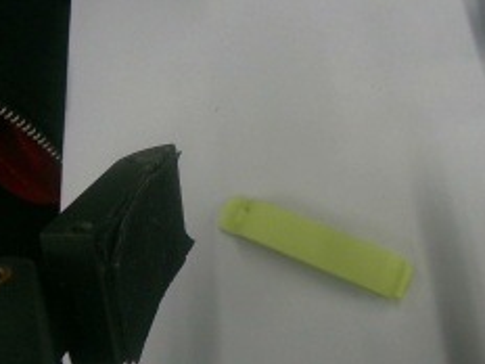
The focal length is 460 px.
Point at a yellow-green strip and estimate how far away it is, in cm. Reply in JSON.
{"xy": [289, 233], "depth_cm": 14.2}
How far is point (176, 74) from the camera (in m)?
0.187
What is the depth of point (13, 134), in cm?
18.1
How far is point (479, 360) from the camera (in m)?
0.130
